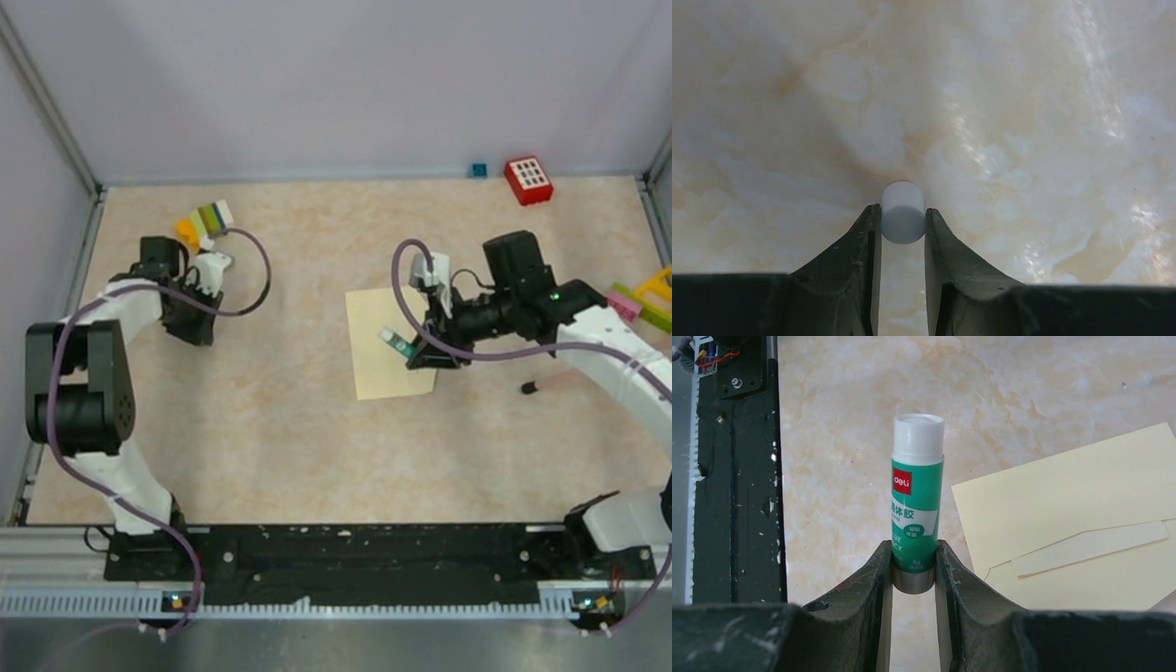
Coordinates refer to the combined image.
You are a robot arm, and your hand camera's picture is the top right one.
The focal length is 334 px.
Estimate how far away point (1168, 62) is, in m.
0.130
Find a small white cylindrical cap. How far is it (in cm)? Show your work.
Location: (901, 207)
Edges: (903, 181), (903, 243)
Span in the image = 243 - 181 = 62 px
Actual span ~ 2.7 cm
Depth = focal length * actual span / span in the image = 334 * 2.7 / 62 = 14.5 cm
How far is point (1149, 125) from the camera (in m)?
0.140
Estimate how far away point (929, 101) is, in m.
0.136
